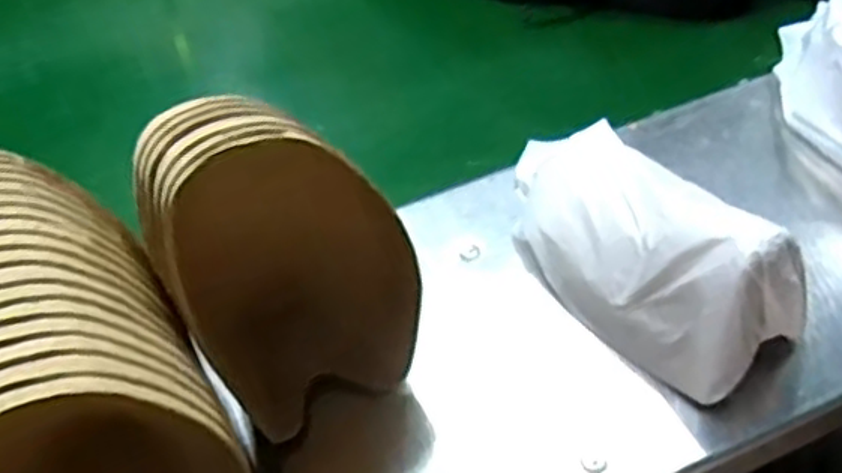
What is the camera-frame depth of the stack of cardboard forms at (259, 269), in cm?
41.5
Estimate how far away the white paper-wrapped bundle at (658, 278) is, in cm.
49.3
